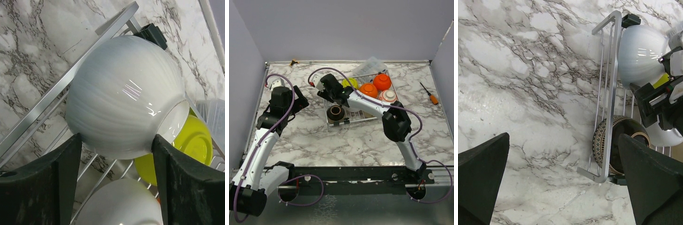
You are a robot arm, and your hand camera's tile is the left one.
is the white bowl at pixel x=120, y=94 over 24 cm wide no
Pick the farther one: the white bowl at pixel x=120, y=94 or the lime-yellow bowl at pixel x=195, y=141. the lime-yellow bowl
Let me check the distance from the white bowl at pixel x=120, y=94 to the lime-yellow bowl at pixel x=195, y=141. 134 mm
